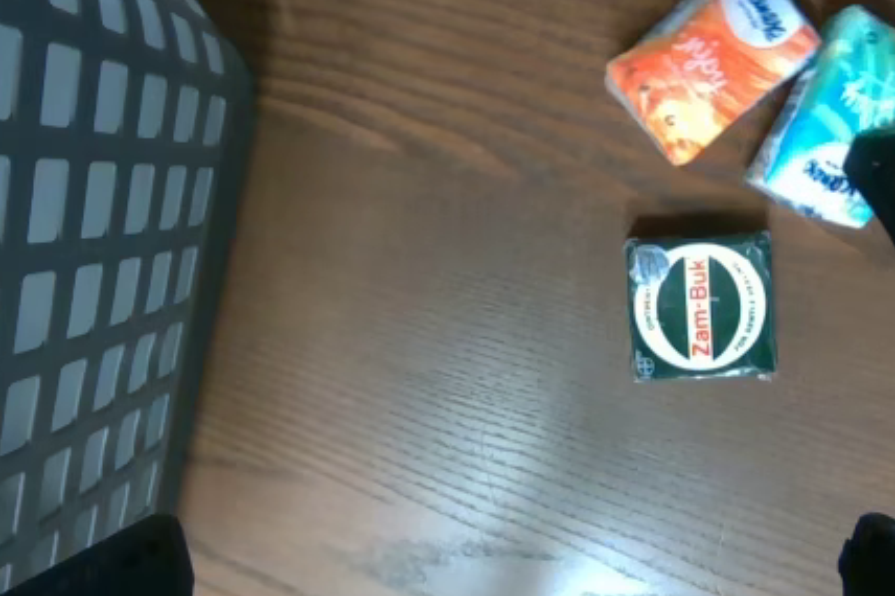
The small green Zam-Buk box near (701, 281) or the packet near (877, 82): which is farther from the fingertips of the gripper? packet
Against the orange Kleenex tissue pack, is the packet positioned right or left in this shot? right
Where is the small green Zam-Buk box near (701, 281) vertically in the frame compared to the orange Kleenex tissue pack, up or down? down
